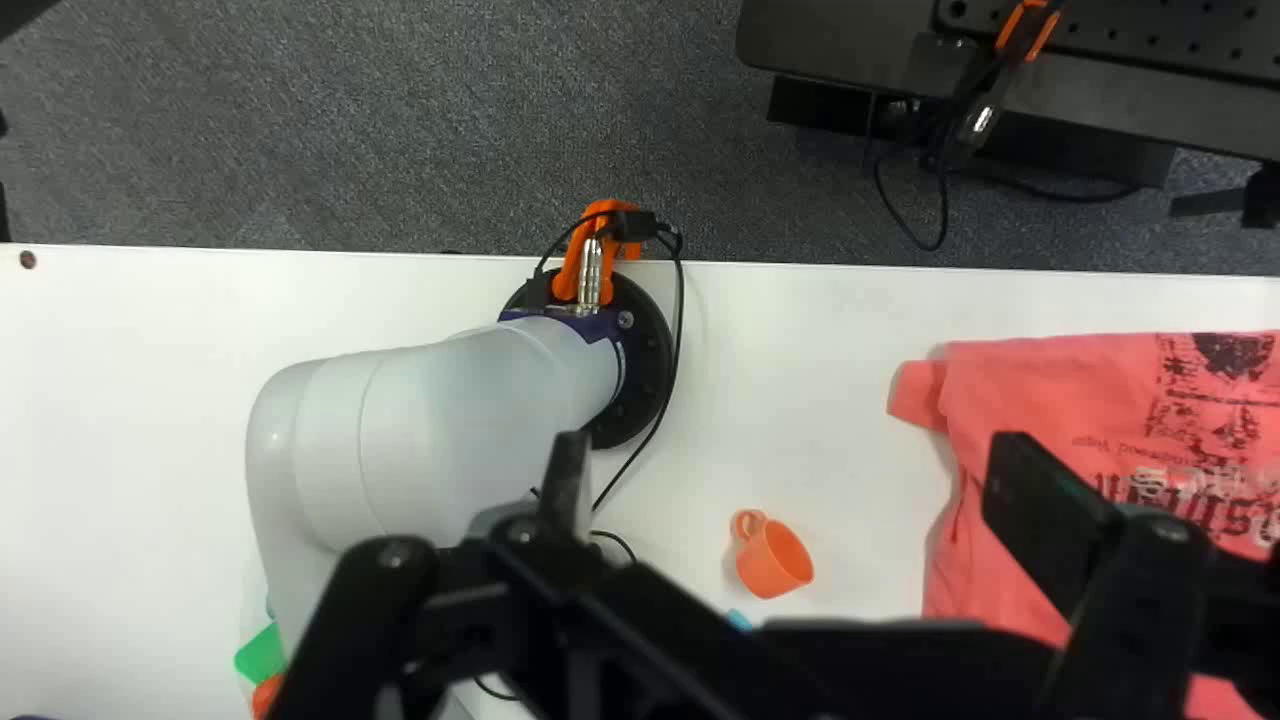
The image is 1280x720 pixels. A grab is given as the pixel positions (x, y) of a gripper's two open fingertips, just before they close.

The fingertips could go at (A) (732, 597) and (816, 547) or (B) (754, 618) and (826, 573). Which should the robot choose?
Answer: A

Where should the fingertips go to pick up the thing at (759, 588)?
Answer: [[730, 589], [801, 540]]

